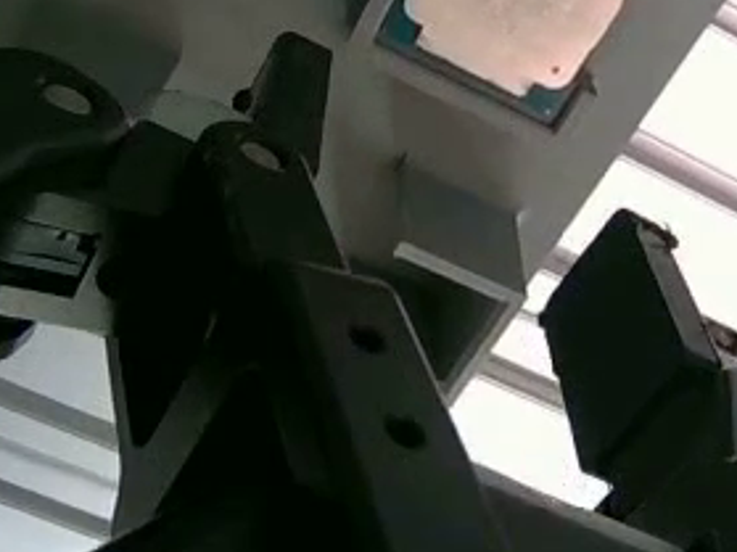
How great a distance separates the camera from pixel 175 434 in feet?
0.327

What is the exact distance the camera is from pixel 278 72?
136 mm

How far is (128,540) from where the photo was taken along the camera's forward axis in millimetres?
73

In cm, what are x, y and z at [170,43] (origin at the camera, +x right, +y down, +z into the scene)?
(-4.8, -5.6, 25.0)

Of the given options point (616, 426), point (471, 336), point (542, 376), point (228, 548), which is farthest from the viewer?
point (542, 376)

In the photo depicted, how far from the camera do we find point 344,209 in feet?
0.896

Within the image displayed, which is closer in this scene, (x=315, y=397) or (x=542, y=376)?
(x=315, y=397)

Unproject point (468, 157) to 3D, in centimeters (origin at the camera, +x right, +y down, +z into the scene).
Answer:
(2.5, -3.0, 26.3)

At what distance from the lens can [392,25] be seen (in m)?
0.234

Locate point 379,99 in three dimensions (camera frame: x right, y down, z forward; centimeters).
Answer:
(0.3, -4.4, 25.6)

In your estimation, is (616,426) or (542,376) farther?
(542,376)

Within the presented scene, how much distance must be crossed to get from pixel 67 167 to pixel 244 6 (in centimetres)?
15.3

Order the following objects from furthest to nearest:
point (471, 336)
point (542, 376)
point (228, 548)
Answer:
point (542, 376), point (471, 336), point (228, 548)

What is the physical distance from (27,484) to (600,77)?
22.1cm

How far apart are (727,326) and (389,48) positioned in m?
0.132

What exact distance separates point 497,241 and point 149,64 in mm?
95

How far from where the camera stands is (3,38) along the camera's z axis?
252 millimetres

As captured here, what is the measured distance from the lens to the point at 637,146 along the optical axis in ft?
0.878

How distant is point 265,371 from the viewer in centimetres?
8.8

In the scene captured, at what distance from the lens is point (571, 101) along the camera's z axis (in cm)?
24.1

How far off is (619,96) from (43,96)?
0.581 ft

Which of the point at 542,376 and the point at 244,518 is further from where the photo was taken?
the point at 542,376
